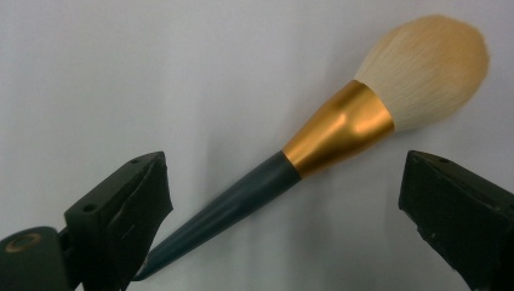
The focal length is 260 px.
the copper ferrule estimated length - 4.6 centimetres.
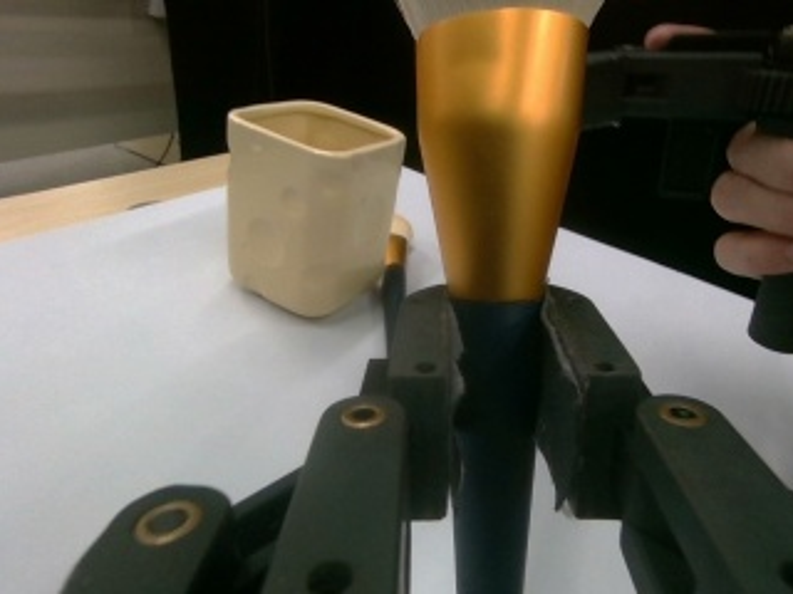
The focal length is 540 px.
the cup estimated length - 13.8 centimetres.
